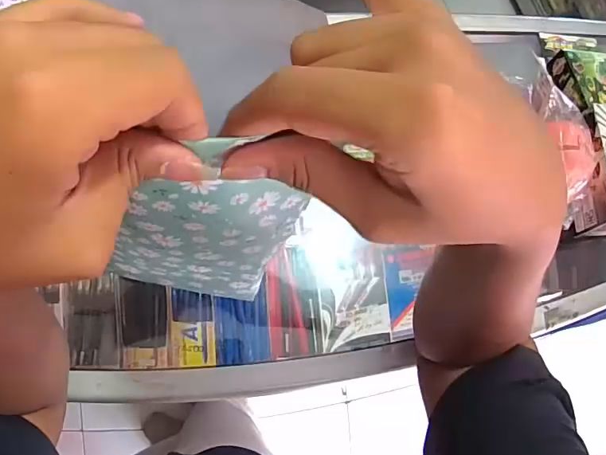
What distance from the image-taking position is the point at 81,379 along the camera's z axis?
1.237 ft

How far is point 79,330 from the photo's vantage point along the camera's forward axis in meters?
0.578

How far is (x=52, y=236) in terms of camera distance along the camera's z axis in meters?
0.127

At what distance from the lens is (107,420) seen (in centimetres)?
128.7

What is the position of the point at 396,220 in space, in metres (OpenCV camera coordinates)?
(0.034, -0.002, 0.174)

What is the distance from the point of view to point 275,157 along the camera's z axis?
17.3cm

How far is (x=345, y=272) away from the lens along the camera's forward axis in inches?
25.20

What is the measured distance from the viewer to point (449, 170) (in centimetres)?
14.5

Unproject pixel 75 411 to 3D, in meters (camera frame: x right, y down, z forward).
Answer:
(-0.616, 0.571, 1.263)

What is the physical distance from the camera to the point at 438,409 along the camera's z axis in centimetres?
36.0

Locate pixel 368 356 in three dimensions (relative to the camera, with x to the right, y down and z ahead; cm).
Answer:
(6.4, 11.6, 43.2)

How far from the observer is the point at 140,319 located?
585 millimetres
